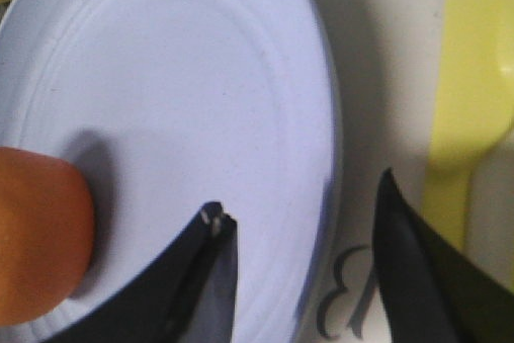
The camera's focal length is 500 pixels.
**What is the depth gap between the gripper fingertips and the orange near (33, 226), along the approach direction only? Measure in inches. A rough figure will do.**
2

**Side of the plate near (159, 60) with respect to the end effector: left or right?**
left

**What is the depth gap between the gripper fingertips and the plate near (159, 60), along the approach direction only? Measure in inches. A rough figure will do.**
5

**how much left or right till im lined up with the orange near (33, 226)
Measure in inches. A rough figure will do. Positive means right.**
-4

